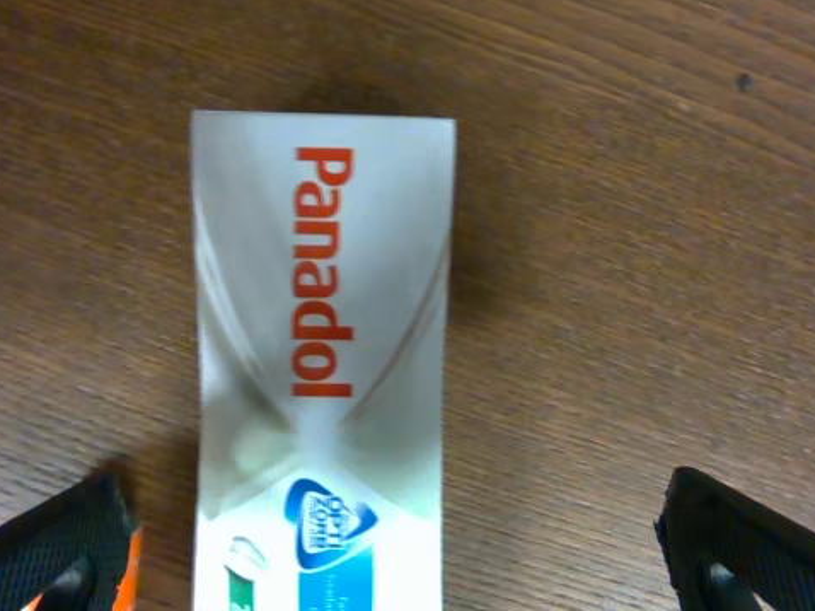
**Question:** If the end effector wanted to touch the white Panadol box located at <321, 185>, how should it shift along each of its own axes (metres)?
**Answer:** Left by 0.014 m / up by 0.046 m / forward by 0.034 m.

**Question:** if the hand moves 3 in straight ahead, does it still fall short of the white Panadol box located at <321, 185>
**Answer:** Nope.

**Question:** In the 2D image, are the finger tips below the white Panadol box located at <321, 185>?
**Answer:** Yep.

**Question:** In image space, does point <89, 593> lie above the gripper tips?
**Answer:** Nope.

